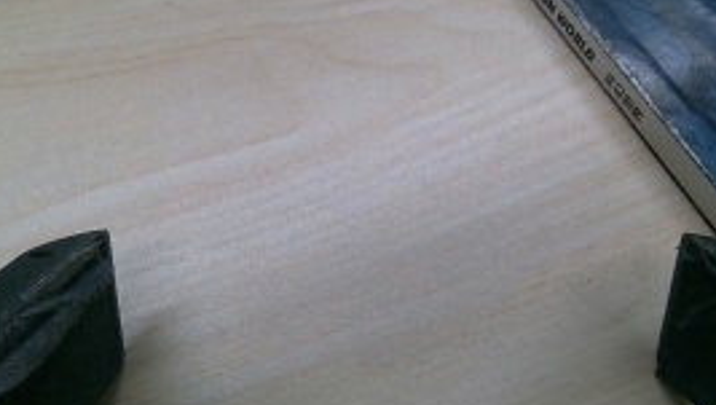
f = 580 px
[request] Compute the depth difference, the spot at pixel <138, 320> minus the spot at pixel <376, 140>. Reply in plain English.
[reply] My estimate is -2.2 centimetres.
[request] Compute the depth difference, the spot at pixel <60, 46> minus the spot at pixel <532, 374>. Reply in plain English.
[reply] My estimate is 3.5 centimetres.
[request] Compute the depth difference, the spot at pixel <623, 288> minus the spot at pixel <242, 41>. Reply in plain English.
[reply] My estimate is -2.8 centimetres.
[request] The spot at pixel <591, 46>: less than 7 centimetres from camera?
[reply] no
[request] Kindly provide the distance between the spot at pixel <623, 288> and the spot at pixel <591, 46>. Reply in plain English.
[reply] Roughly 6.2 centimetres.
